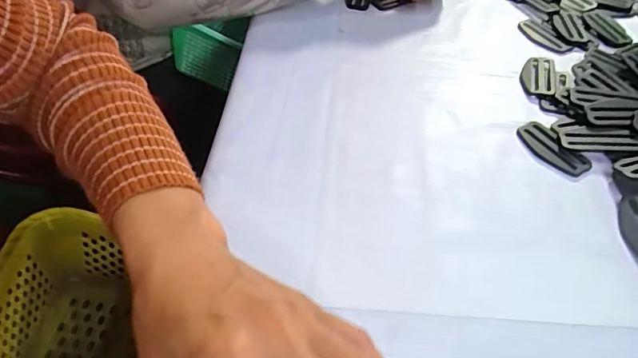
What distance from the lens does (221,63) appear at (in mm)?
608

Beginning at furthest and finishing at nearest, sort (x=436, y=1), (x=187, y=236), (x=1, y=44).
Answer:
(x=436, y=1) > (x=1, y=44) > (x=187, y=236)

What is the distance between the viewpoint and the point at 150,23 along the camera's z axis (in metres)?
0.454

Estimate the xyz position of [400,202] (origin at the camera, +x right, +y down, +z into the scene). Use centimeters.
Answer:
(5.7, 1.7, 32.5)

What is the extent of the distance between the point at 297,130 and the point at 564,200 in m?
0.208

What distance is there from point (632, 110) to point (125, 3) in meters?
0.452

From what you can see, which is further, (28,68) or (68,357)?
(68,357)

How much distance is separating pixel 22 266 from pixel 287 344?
0.292m

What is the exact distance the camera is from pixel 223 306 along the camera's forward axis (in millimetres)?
181

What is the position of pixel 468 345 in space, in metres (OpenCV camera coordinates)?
(0.084, 0.093, 0.259)

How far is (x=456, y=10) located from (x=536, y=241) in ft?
1.021

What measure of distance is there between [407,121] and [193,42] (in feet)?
1.126

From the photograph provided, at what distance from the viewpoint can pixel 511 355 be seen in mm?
256

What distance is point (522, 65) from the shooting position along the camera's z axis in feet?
1.492

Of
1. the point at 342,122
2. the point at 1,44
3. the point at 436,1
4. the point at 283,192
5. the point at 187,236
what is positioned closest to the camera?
the point at 187,236

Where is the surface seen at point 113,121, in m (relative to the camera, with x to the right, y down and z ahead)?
(-0.120, -0.033, 0.269)

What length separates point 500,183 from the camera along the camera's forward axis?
34.8 centimetres

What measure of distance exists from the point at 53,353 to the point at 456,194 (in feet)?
1.179

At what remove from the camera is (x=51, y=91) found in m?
0.283

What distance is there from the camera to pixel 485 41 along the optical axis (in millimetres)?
476

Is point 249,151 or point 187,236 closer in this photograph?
point 187,236

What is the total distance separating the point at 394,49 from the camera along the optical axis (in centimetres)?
46.1

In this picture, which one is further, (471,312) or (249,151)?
(249,151)
